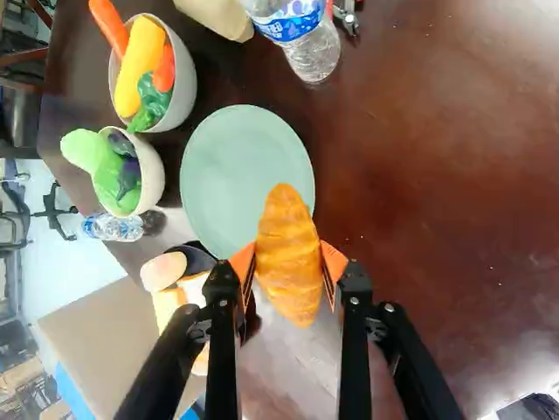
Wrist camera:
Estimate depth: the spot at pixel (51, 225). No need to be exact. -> 226 cm
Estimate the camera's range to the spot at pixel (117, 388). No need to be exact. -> 53 cm
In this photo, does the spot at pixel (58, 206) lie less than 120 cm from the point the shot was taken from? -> no
